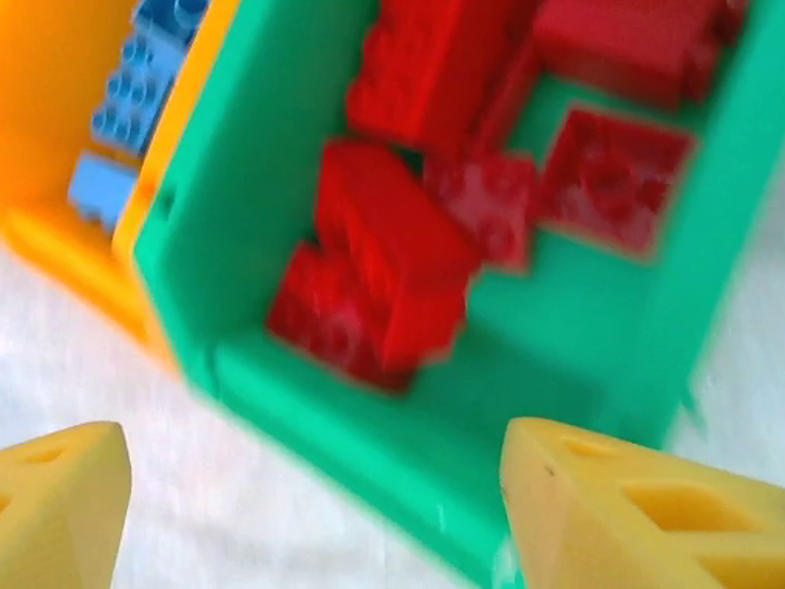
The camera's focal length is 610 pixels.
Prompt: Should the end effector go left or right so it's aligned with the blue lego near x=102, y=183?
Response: Left.

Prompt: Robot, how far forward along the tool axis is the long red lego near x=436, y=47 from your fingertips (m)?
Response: 0.098 m more.

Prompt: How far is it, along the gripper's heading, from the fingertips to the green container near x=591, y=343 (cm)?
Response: Roughly 6.7 cm ahead of the tips.

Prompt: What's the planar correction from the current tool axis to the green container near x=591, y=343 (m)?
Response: It's 0.078 m right and 0.031 m down in the gripper's frame.

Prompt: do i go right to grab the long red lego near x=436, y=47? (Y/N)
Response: Y

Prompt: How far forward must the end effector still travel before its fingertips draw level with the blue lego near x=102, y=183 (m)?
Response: Approx. 0.149 m.

